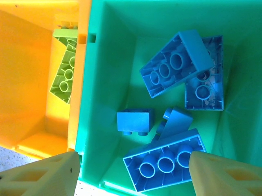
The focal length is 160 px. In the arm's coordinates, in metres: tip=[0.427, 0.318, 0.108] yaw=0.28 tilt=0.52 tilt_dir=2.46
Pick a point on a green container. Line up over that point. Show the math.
Green container: pixel (102, 82)
Spot straight below the gripper: (154, 132)
Error right in the picture ≈ -0.032 m
Error up in the picture ≈ 0.048 m
Picture right, in the arm's axes = (cos(yaw), sin(yaw)) = (cos(0.28), sin(0.28)) = (0.961, 0.276)
Picture up, in the arm's axes = (-sin(yaw), cos(yaw)) = (-0.276, 0.961)
Move = error right × picture right + error up × picture up = -0.032 × (0.961, 0.276) + 0.048 × (-0.276, 0.961) = (-0.044, 0.037) m
Goal = tip + move = (0.427, 0.318) + (-0.044, 0.037) = (0.383, 0.355) m
Distance to move = √((-0.044)² + 0.037²) = 0.057 m
Lined up already (within 0.02 m)? 0.057 ≥ 0.02, so no
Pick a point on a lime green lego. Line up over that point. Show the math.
Lime green lego: pixel (65, 78)
Spot straight below the gripper: (154, 132)
Error right in the picture ≈ -0.105 m
Error up in the picture ≈ 0.057 m
Picture right, in the arm's axes = (cos(yaw), sin(yaw)) = (cos(0.28), sin(0.28)) = (0.961, 0.276)
Picture up, in the arm's axes = (-sin(yaw), cos(yaw)) = (-0.276, 0.961)
Move = error right × picture right + error up × picture up = -0.105 × (0.961, 0.276) + 0.057 × (-0.276, 0.961) = (-0.117, 0.026) m
Goal = tip + move = (0.427, 0.318) + (-0.117, 0.026) = (0.310, 0.344) m
Distance to move = √((-0.117)² + 0.026²) = 0.120 m
Lined up already (within 0.02 m)? 0.120 ≥ 0.02, so no
